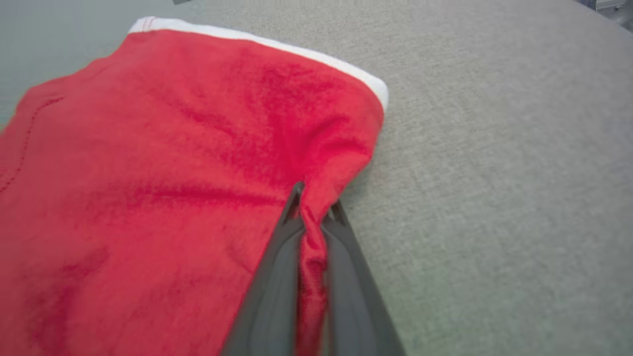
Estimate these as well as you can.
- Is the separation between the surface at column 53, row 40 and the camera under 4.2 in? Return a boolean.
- false
